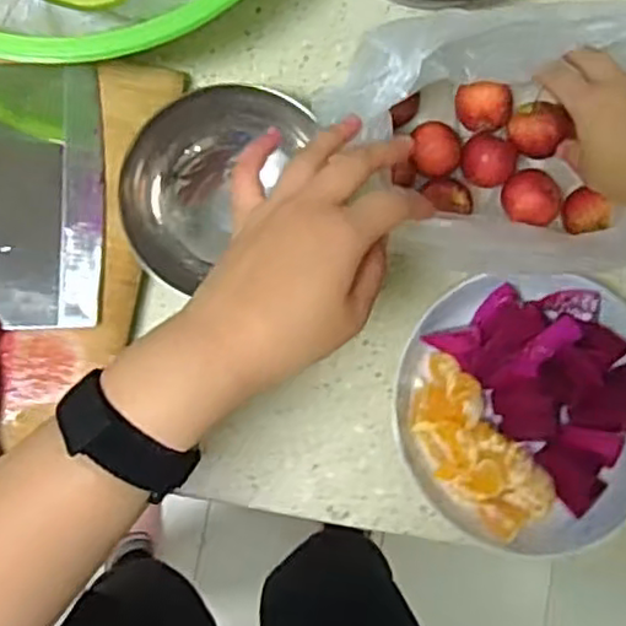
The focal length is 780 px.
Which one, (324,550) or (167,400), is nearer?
(167,400)

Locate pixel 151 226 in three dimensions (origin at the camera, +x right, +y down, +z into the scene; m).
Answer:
(-0.102, -0.055, 0.490)

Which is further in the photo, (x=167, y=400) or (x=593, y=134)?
(x=593, y=134)

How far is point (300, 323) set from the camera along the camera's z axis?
346mm

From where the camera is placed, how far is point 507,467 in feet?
1.766

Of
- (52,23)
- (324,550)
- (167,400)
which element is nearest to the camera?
(167,400)

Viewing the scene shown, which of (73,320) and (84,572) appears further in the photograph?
(73,320)

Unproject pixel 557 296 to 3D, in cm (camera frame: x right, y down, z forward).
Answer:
(17.8, -1.2, 56.0)

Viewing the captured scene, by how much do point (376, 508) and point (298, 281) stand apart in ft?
0.878

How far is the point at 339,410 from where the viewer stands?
571mm

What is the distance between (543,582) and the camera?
4.574ft

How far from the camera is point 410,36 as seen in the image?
0.439 metres

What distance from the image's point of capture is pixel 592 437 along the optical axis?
0.559 m

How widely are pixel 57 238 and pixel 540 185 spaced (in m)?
0.344

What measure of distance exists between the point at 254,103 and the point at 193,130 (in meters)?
0.045

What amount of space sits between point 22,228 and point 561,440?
1.331 feet

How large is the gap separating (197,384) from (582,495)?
1.116ft

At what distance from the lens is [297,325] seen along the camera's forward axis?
346mm

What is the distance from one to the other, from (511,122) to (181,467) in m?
0.357

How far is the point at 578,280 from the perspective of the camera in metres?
0.552

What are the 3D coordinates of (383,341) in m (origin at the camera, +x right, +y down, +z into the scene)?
(0.052, 0.020, 0.573)

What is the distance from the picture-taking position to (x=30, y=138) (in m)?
0.547

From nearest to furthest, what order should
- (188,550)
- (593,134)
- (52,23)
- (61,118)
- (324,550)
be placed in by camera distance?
(593,134)
(52,23)
(61,118)
(324,550)
(188,550)
